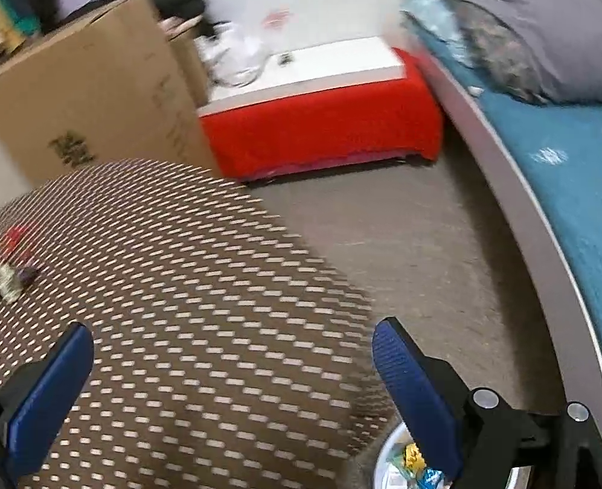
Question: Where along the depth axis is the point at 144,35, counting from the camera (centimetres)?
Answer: Looks like 75.7 centimetres.

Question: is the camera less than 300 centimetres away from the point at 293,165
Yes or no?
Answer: yes

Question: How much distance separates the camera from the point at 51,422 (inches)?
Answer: It's 2.7 inches away.

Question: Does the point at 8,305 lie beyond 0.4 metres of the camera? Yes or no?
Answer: no

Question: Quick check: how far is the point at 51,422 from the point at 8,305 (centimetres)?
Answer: Close to 28.3 centimetres.

